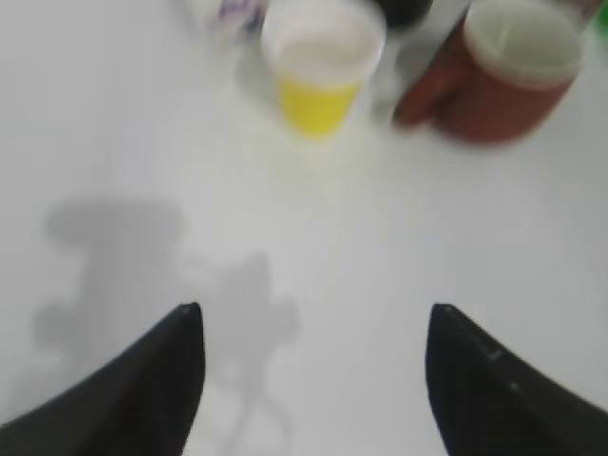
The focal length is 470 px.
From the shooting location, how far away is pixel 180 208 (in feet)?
1.014

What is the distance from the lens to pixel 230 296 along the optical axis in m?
0.288

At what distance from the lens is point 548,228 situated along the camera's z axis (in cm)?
32.2

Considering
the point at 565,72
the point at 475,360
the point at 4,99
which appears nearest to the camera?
the point at 475,360

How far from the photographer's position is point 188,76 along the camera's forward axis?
354 millimetres

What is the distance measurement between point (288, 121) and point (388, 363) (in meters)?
0.177

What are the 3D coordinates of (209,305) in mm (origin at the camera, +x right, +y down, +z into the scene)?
(-58, 57, 285)

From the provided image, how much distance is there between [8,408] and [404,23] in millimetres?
378

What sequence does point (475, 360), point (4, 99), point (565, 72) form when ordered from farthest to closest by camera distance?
point (4, 99)
point (565, 72)
point (475, 360)

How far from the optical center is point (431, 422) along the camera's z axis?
0.881 feet

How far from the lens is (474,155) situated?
1.122 ft

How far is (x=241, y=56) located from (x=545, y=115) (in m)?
0.223

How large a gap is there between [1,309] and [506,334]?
30.3 cm

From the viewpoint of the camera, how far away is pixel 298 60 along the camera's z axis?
29.7 centimetres

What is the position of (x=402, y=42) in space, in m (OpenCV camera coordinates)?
(0.080, -0.139, 0.385)

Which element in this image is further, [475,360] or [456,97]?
[456,97]

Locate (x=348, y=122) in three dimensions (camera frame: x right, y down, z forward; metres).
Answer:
(0.033, -0.067, 0.348)

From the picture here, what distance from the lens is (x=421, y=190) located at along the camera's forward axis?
0.327 meters

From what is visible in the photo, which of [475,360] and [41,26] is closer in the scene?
[475,360]

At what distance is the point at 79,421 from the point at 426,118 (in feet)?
1.000

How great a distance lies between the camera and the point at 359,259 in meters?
0.303

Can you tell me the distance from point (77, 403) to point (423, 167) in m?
0.295
